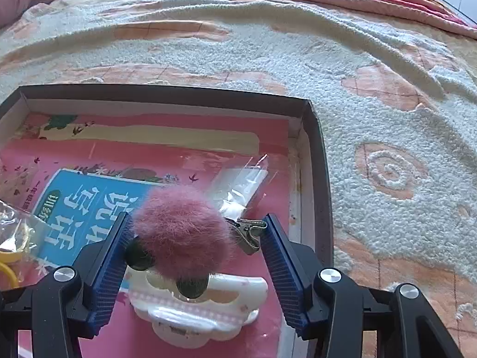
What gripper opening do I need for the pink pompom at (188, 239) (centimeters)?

2.7 centimeters

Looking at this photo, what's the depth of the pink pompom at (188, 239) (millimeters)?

88 millimeters

